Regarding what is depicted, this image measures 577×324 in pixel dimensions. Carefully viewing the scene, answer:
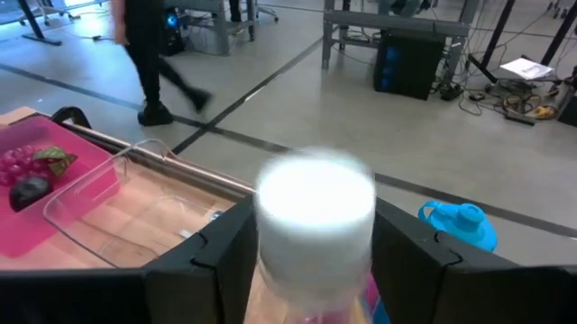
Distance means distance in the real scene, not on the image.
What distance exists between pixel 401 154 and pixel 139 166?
1737 millimetres

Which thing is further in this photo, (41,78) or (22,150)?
(41,78)

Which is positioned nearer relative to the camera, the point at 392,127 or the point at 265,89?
the point at 392,127

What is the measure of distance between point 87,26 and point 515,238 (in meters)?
5.325

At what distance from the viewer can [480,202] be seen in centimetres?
161.3

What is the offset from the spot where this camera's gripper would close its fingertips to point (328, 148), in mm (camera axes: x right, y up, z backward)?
(270, 95, -1883)

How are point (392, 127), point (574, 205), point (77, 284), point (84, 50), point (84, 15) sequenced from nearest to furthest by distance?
point (77, 284) → point (574, 205) → point (392, 127) → point (84, 50) → point (84, 15)

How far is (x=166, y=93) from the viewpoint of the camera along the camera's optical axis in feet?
8.640

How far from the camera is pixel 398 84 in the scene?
8.168ft

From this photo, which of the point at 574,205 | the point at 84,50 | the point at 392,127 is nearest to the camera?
the point at 574,205

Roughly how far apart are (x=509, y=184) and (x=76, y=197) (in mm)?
2084

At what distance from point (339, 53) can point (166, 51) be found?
6.414 ft

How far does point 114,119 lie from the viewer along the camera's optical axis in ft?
7.538

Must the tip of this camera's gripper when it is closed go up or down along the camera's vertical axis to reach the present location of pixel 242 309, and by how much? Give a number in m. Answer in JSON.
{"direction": "down", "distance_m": 0.023}

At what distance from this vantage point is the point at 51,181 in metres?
0.498

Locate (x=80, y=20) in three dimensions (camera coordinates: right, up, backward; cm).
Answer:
(-310.6, 209.5, -437.3)

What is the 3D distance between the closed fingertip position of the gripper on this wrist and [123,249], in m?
0.403

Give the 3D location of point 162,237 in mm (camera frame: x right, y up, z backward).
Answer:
(-183, -115, -430)

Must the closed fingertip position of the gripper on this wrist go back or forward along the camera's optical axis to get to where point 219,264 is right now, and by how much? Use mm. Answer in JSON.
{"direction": "back", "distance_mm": 47}

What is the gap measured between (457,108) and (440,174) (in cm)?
91.2

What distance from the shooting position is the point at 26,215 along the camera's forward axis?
0.390 m

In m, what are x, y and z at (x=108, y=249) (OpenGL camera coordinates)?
(-0.253, -0.129, -0.413)

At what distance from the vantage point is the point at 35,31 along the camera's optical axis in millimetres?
3767

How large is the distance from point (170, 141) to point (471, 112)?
91.92 inches

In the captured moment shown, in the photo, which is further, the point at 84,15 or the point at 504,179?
the point at 84,15

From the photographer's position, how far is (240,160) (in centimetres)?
188.3

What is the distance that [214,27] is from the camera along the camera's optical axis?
3.316 m
